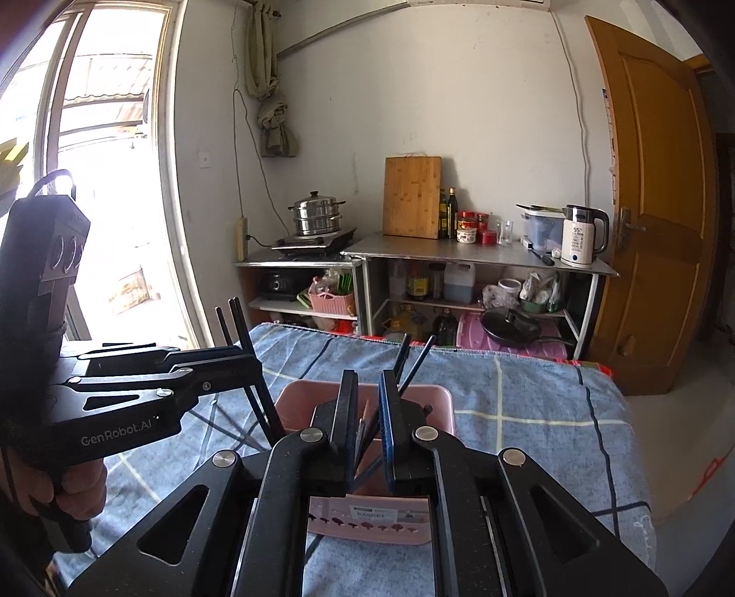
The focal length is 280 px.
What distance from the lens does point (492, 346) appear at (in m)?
1.153

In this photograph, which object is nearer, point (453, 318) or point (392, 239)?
point (392, 239)

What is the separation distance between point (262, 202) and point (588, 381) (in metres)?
1.685

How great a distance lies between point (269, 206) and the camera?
5.165ft

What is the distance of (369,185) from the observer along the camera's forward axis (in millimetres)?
1491

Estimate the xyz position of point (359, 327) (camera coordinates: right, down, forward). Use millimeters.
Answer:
(-27, 87, 1322)

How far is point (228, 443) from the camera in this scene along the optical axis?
333 millimetres

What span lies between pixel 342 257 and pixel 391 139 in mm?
742

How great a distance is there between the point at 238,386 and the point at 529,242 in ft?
4.520

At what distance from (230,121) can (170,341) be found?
1.805 meters

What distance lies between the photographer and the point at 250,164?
1363 mm

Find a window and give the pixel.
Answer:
(101, 184)

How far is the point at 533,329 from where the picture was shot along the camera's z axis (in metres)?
1.084

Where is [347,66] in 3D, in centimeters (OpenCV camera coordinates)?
(-10.7, -141.6, 120.3)

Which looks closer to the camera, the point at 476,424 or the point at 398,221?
the point at 476,424

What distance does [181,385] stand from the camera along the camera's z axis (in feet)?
0.337

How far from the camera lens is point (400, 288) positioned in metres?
1.514

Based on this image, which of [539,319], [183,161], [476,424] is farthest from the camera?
[539,319]
